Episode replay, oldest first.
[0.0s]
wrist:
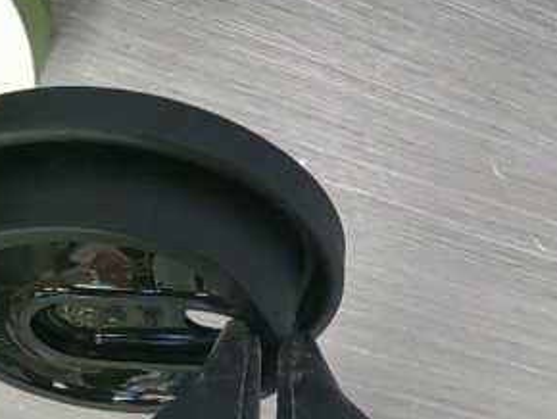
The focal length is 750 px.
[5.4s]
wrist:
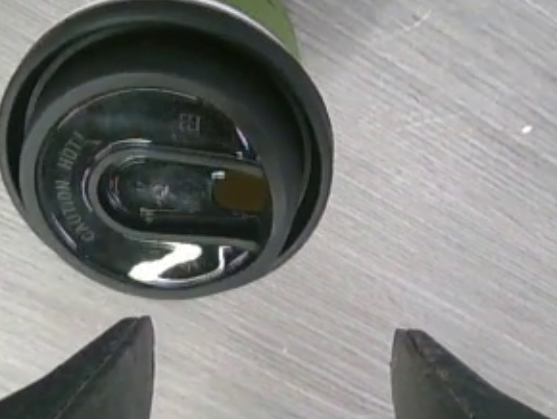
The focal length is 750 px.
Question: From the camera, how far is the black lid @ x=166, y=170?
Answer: It's about 192 mm away.

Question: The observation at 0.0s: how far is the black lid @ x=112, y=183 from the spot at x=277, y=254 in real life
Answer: Straight line: 31 mm.

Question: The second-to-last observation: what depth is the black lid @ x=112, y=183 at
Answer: Estimated at 120 mm.

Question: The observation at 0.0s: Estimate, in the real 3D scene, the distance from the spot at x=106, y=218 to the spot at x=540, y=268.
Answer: About 322 mm apart.

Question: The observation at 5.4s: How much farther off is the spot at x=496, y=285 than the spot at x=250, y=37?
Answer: The spot at x=496, y=285 is farther by 168 mm.

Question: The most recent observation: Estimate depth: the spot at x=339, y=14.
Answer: I'd estimate 294 mm.

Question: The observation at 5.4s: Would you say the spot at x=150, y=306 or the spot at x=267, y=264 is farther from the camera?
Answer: The spot at x=150, y=306 lies farther out.

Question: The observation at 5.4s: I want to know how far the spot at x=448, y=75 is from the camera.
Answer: Depth: 304 mm.

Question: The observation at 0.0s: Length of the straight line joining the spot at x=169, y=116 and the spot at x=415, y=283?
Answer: roughly 290 mm

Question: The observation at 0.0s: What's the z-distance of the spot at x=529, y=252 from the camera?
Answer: Looks like 388 mm.

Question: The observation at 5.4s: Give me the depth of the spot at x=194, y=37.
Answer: Maybe 184 mm.

